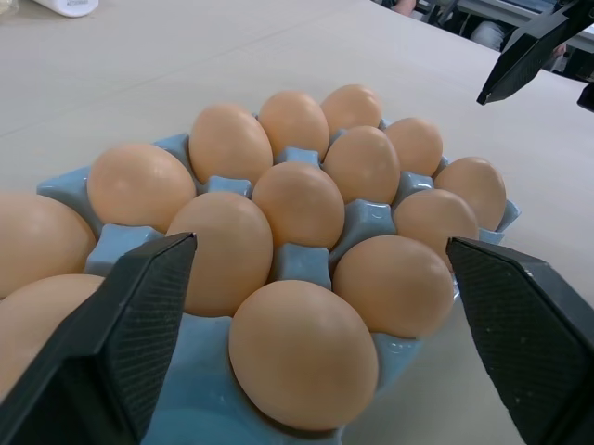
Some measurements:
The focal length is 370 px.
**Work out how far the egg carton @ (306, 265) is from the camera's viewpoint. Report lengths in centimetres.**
about 13.9 centimetres

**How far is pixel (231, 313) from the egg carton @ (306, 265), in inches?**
about 1.3 inches

